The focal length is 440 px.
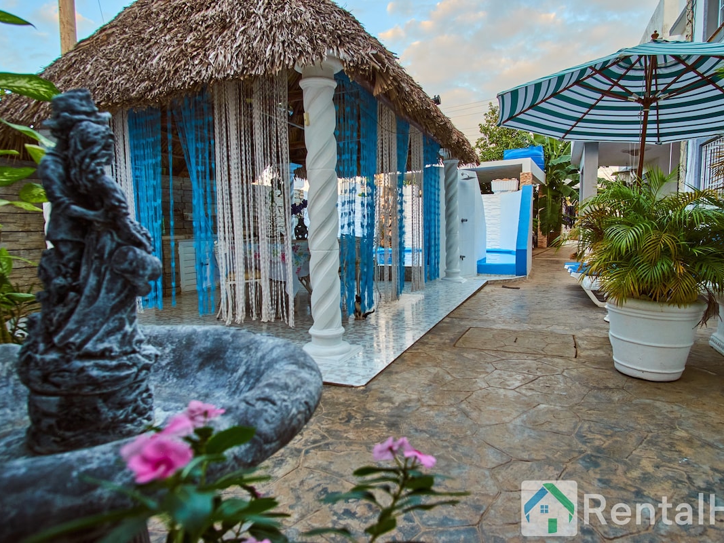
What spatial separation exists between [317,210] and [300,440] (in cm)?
169

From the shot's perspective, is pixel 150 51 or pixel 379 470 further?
pixel 150 51

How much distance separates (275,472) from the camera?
1993 millimetres

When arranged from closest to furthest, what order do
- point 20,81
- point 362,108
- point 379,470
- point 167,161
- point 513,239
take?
point 379,470, point 20,81, point 362,108, point 167,161, point 513,239

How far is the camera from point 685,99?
421 centimetres

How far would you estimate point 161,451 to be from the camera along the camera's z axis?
21.7 inches

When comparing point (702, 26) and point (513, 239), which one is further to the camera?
point (513, 239)

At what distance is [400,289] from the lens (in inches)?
236

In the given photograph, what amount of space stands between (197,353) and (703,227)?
10.2 ft

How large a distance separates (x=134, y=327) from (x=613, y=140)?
5661 mm

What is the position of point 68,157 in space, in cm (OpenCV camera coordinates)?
(-62, -24, 93)

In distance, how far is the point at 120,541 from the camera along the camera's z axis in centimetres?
48

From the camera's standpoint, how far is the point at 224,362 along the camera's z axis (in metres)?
1.28

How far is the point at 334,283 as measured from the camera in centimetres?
338

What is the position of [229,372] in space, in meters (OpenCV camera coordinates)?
(-0.38, 0.29, 1.25)

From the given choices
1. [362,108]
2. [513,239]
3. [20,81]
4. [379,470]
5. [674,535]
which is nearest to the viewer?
[379,470]

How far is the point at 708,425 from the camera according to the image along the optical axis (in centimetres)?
232

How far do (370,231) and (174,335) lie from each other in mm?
3339

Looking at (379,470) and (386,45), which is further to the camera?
(386,45)

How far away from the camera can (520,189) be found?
10.4 metres

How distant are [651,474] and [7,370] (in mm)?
2407

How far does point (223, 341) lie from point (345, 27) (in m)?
2.61

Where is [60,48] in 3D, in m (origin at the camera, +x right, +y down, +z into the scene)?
(-4.18, -3.10, 6.10)
